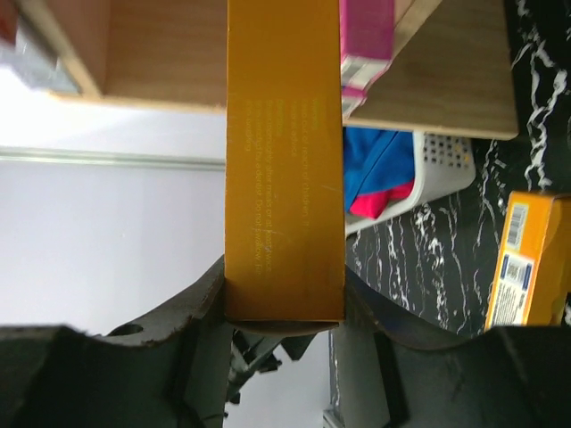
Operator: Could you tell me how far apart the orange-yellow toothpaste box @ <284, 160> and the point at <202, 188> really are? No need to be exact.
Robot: 97 centimetres
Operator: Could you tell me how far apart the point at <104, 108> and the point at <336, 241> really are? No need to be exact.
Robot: 77 centimetres
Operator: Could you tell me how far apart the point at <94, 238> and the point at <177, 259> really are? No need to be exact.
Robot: 24 centimetres
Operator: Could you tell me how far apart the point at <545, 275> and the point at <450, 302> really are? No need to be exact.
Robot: 19 centimetres
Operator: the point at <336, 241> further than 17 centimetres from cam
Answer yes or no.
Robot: no
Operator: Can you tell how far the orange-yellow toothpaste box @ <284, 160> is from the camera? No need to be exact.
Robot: 12 centimetres
